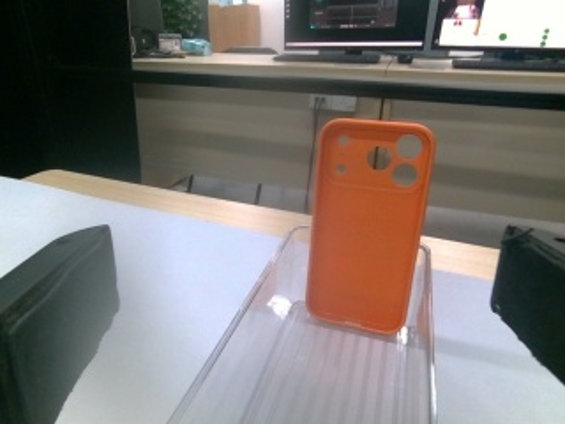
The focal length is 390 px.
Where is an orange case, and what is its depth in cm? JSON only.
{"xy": [373, 168], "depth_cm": 26.4}
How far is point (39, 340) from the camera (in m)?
0.061
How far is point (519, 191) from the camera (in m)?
1.331
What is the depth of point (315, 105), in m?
1.415
